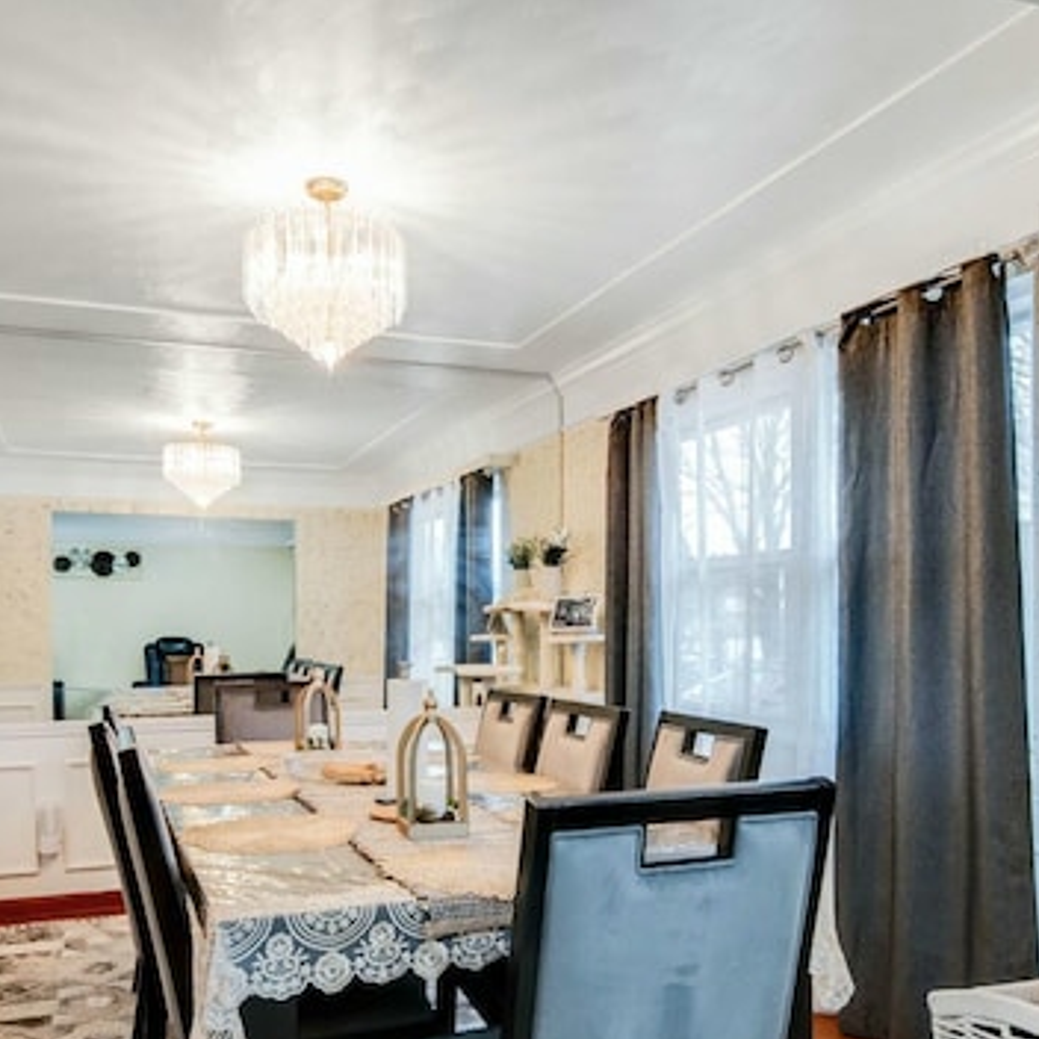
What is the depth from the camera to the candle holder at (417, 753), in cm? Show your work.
Opposite edges: (428, 696), (432, 838)
Real size across the line of sight ≈ 31.0 cm
Size in pixels = √((432 - 428)² + (838 - 696)²) = 142 px
Focal length ≈ 940 px
Distance = focal length × real size / size in pixels = 940 × 31.0 / 142 = 205.2 cm
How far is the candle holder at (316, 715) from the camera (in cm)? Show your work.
Opposite edges: (319, 670), (319, 750)
Real size across the line of sight ≈ 28.3 cm
Size in pixels = 750 - 670 = 80 px
Distance = focal length × real size / size in pixels = 940 × 28.3 / 80 = 332.5 cm
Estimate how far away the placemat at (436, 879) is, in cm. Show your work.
Opposite edges: (350, 844), (519, 844)
Real size across the line of sight ≈ 30.8 cm
Size in pixels = 519 - 350 = 169 px
Distance = focal length × real size / size in pixels = 940 × 30.8 / 169 = 171.3 cm
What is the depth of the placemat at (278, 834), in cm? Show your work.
Opposite edges: (182, 838), (355, 829)
Real size across the line of sight ≈ 37.4 cm
Size in pixels = √((355 - 182)² + (838 - 829)²) = 173 px
Distance = focal length × real size / size in pixels = 940 × 37.4 / 173 = 203.2 cm
